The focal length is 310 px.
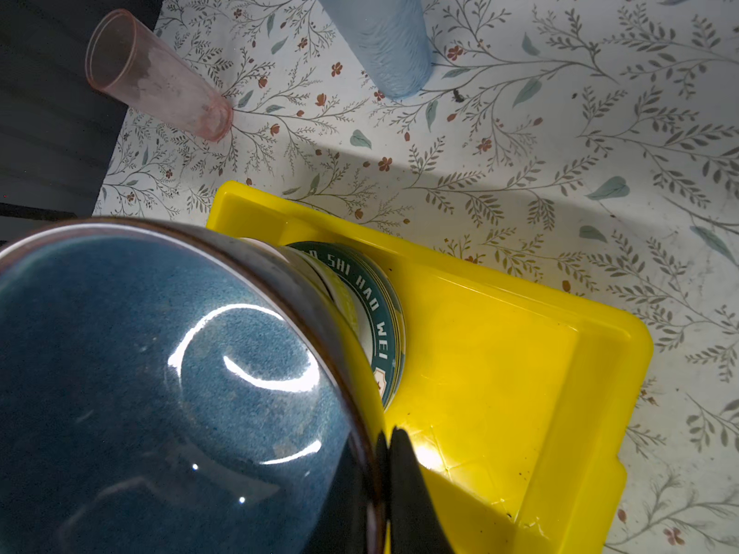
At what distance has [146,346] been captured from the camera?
0.439 ft

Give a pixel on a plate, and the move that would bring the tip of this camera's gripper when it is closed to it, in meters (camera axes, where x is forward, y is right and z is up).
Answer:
(373, 307), offset (0.201, 0.002, 0.021)

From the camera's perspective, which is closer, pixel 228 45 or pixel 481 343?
pixel 481 343

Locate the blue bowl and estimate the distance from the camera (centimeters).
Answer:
(144, 383), 13.8 centimeters

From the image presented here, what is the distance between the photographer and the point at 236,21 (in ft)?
1.521

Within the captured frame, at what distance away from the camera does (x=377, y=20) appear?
244 millimetres

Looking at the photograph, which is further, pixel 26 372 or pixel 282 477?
pixel 282 477

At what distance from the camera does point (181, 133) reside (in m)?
0.490

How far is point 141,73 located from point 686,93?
52.2 cm

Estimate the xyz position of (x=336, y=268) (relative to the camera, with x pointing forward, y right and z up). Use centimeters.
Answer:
(31.7, -3.4, 0.8)

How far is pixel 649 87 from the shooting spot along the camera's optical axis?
0.260 metres

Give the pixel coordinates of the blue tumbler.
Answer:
(384, 43)

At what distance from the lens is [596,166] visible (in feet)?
0.888

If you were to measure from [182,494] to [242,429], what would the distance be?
0.032 metres

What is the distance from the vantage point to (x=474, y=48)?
32.2 centimetres

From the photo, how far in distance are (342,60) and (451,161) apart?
195 millimetres

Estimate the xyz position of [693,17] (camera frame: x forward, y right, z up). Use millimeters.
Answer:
(251, 276, 206)

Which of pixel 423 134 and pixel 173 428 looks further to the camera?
pixel 423 134

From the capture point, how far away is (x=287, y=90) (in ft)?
1.361

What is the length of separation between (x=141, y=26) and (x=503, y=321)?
0.469 metres
